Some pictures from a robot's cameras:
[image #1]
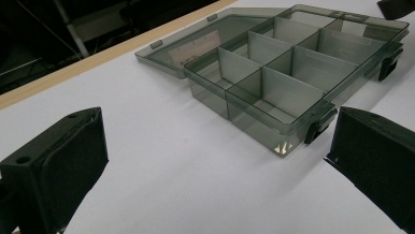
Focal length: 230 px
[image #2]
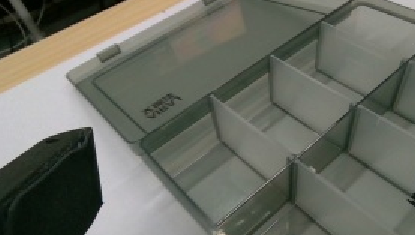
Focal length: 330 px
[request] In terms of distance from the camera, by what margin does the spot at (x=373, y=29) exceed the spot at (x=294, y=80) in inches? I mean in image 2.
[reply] 1.5 inches.
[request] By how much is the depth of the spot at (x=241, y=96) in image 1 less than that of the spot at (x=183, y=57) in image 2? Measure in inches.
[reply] 2.5 inches.
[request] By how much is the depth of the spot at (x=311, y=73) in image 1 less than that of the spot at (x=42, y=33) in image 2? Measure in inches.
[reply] 56.2 inches.
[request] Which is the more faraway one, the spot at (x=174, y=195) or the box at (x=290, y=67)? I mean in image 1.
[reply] The box at (x=290, y=67).
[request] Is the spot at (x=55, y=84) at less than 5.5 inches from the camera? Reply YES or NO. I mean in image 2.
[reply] NO.
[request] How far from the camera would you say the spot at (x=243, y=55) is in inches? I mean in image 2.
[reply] 10.8 inches.
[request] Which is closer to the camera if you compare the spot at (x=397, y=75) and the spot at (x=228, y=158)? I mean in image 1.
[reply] The spot at (x=228, y=158).
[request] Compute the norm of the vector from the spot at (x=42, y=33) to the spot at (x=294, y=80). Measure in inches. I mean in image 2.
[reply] 68.4 inches.
